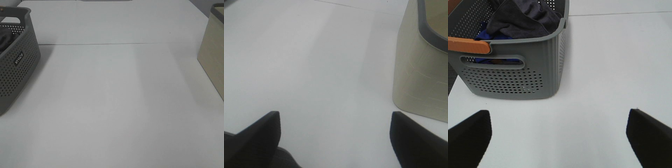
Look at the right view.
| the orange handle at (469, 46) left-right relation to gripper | left |
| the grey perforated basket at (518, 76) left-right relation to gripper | left |
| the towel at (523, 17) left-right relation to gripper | left |
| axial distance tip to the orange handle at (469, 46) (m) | 0.188 |
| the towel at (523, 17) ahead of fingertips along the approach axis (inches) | 15.5 |
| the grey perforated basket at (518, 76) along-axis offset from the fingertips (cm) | 23.5 |
